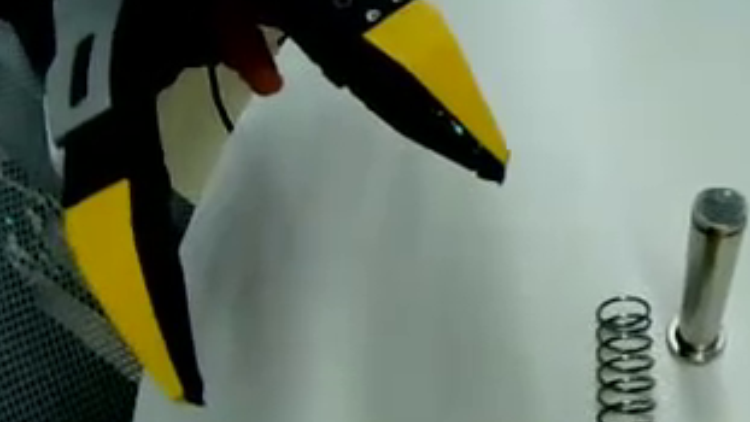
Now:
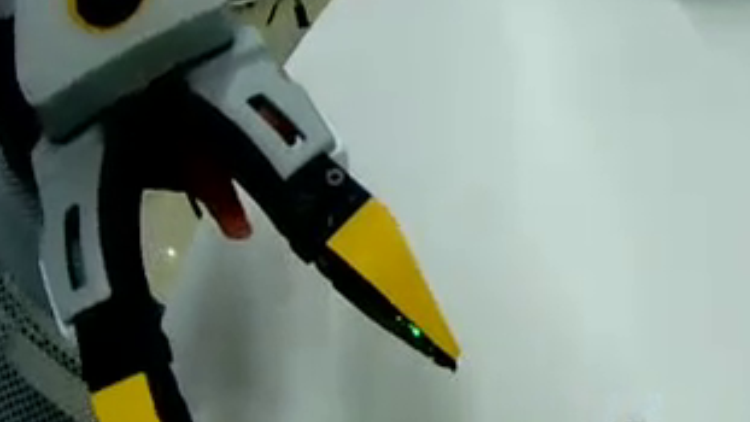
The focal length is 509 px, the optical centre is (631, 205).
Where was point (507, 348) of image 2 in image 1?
[543, 206]
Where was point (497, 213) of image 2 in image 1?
[533, 92]
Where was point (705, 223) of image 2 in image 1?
[743, 95]
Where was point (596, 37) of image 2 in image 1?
out of view
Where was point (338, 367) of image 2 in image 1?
[365, 238]
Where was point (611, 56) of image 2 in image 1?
out of view
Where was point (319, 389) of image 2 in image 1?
[343, 260]
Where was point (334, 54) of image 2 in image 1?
out of view
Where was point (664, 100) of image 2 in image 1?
out of view
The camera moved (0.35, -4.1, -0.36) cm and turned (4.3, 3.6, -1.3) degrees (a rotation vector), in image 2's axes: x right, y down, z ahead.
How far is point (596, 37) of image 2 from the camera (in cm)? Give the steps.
Match in image 1: out of view, so can't triangulate
Estimated depth ≈ 38.3 cm
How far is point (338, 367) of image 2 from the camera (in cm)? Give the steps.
Match in image 1: (365, 238)
Lens distortion: too large to triangulate
Estimated depth ≈ 16.8 cm
